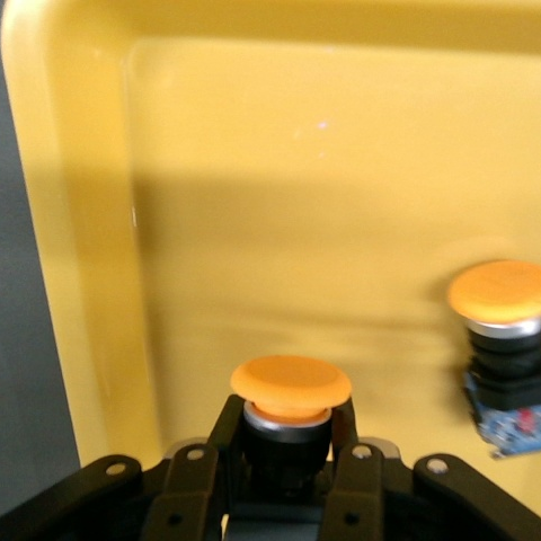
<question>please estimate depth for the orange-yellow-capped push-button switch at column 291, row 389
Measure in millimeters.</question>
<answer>approx. 134 millimeters</answer>
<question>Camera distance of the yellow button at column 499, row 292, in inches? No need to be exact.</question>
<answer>approx. 6 inches</answer>
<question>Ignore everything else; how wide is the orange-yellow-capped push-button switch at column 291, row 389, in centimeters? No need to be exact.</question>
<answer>approx. 4 centimeters</answer>
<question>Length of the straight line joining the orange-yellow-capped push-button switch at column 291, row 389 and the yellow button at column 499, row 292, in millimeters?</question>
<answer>approx. 87 millimeters</answer>
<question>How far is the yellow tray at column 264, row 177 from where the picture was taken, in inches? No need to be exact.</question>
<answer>approx. 7 inches</answer>
